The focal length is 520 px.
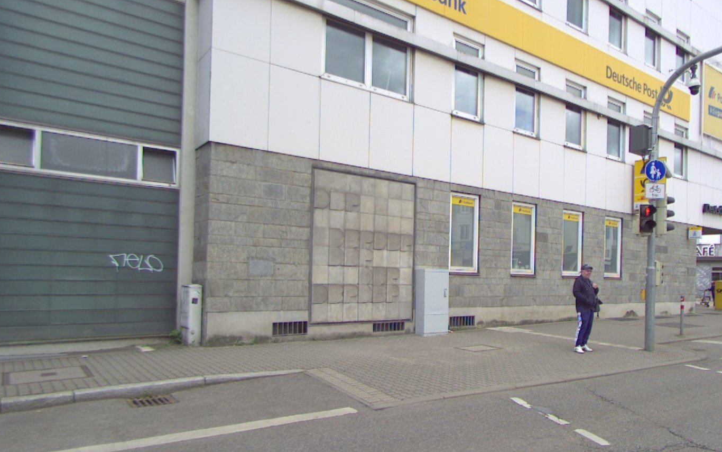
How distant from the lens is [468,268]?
42.9 feet

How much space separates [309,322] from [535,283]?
23.8 ft

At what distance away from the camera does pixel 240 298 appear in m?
9.71

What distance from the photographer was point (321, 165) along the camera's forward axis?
10766 mm

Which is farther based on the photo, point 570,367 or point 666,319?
point 666,319

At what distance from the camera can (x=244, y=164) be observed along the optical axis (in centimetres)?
988

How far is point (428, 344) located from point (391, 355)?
5.07 feet

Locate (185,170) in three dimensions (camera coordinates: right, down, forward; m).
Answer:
(-3.30, -0.98, 10.15)

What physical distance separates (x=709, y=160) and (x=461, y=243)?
1464 centimetres

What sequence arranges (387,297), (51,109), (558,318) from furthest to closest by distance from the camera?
1. (558,318)
2. (387,297)
3. (51,109)

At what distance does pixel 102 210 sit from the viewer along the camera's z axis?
9.46 meters

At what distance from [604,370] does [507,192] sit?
22.9 ft

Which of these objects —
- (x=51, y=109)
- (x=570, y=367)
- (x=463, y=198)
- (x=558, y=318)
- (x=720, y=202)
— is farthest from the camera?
(x=720, y=202)

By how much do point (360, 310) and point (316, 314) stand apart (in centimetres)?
105

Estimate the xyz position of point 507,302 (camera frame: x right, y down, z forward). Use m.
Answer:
(3.98, 1.99, 13.81)

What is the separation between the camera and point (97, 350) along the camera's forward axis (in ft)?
27.6

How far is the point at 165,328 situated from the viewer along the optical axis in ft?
31.5

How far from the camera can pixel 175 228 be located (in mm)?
9994

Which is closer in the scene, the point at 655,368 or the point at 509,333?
the point at 655,368

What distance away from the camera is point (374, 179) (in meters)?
11.5

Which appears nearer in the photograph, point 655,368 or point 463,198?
point 655,368

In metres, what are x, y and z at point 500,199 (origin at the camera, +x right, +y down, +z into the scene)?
(3.74, -0.68, 13.80)

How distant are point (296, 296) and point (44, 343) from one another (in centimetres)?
423
